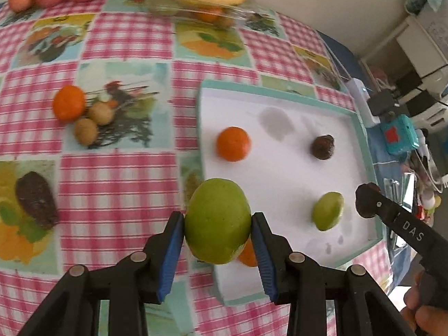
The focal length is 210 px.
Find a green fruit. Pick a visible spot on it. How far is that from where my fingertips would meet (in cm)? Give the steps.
Where the fingertips would meet: pixel (214, 216), depth ~ 13.1 cm
Green fruit: pixel (217, 219), depth ~ 10.2 cm
Ahead = object depth - fingertip depth = 10.2 - 13.1 = -2.9 cm
Right of the fingertips ~ 0.2 cm
Down from the fingertips ~ -0.6 cm
Distance = sqrt(ahead**2 + right**2 + down**2) = sqrt((-2.9)**2 + 0.2**2 + (-0.6)**2) = 3.0 cm
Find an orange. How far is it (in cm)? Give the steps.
Pixel: (233, 142)
Opposite edges: (233, 126), (233, 161)
Span in pixels = 161 - 126 = 35 px
Real span ~ 3.5 cm
Depth = focal length * real span / span in pixels = 210 * 3.5 / 35 = 21.0 cm
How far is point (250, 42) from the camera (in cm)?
31.2
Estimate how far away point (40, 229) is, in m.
0.142
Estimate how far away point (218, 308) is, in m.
0.175
